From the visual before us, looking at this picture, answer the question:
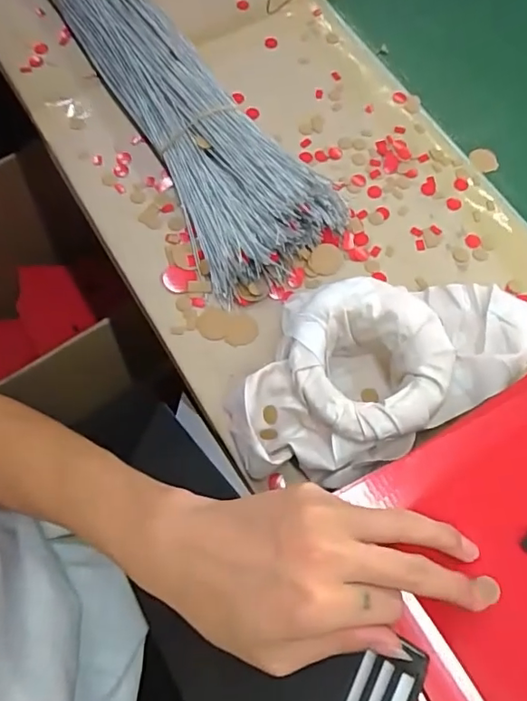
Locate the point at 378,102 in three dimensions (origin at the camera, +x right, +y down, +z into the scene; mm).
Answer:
(118, -253, 537)

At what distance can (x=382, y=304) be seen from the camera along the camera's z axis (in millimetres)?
384

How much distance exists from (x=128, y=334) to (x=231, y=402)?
633mm

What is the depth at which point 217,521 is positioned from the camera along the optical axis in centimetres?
27.1

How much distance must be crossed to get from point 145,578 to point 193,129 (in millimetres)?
374

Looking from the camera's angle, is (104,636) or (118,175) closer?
(104,636)

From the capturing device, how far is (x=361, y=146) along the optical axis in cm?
51.6

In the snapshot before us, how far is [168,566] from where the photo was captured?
26.8cm

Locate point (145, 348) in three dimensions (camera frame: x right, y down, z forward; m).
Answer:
(-0.211, -0.003, 1.002)

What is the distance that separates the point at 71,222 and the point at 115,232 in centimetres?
54.4

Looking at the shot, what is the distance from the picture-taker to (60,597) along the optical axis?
0.378 m

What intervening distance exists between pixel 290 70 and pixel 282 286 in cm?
26.8

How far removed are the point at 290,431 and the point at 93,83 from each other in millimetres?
410

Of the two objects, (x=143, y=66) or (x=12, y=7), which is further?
(x=12, y=7)

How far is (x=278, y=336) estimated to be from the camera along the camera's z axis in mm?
441

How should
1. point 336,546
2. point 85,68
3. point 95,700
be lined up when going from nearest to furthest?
point 336,546
point 95,700
point 85,68

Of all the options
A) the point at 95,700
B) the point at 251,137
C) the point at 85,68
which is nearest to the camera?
the point at 95,700

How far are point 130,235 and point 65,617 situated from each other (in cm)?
30.5

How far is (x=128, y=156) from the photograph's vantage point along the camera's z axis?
51.8cm

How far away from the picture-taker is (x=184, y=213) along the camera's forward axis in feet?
1.595

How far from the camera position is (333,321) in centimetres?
38.6

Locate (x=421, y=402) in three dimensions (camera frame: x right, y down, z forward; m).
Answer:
(0.110, 0.036, 0.365)

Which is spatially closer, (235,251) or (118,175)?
(235,251)
